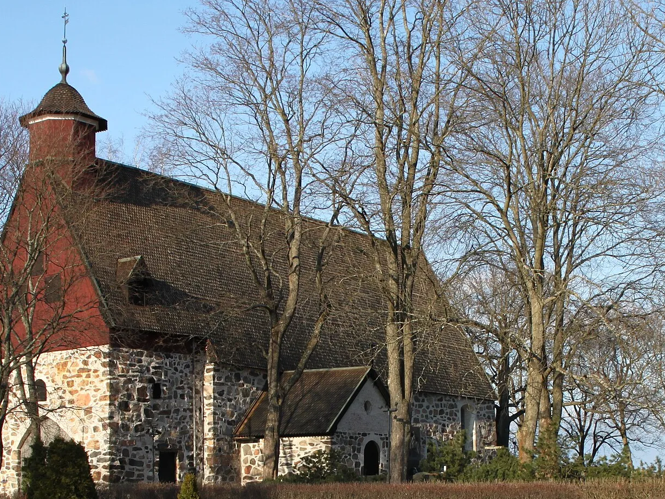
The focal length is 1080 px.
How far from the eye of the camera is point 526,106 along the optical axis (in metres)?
23.4

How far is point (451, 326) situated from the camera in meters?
21.9

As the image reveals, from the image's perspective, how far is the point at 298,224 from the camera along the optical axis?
25549 mm

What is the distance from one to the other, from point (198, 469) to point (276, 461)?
155 inches

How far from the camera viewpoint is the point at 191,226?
1256 inches

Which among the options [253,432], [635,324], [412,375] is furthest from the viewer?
[253,432]

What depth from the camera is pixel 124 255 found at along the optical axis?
94.7 ft

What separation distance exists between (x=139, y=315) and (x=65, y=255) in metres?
2.57

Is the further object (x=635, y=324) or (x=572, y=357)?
(x=572, y=357)

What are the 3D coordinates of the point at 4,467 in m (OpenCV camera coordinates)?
(-8.96, 5.95, 29.50)

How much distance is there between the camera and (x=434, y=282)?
22.8 meters

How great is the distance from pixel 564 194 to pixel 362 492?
7947 mm

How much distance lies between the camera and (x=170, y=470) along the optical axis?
93.3 feet

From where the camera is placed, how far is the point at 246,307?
87.2ft

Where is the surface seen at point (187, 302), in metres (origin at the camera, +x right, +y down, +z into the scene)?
(-3.91, 1.43, 29.14)

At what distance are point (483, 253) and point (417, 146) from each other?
114 inches

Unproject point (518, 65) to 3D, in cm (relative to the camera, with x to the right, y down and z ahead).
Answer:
(400, -395, 2327)

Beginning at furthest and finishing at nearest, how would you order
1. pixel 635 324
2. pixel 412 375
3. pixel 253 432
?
pixel 253 432
pixel 412 375
pixel 635 324

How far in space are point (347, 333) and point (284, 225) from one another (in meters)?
7.80

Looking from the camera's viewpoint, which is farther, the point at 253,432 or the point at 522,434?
the point at 253,432

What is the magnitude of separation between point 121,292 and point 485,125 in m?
10.5

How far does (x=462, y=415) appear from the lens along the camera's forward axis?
35555mm
